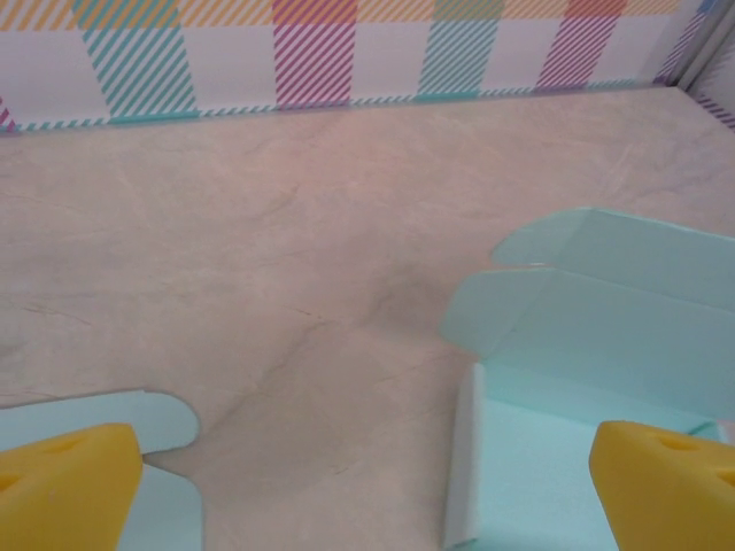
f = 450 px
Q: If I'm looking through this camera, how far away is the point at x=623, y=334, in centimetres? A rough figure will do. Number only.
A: 22
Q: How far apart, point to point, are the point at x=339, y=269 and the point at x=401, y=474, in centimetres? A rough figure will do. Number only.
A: 16
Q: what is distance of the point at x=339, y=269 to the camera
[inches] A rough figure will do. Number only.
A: 14
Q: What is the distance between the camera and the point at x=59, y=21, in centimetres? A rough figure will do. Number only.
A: 39
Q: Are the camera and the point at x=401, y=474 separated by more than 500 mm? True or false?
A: false
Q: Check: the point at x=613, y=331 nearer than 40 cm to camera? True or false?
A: true
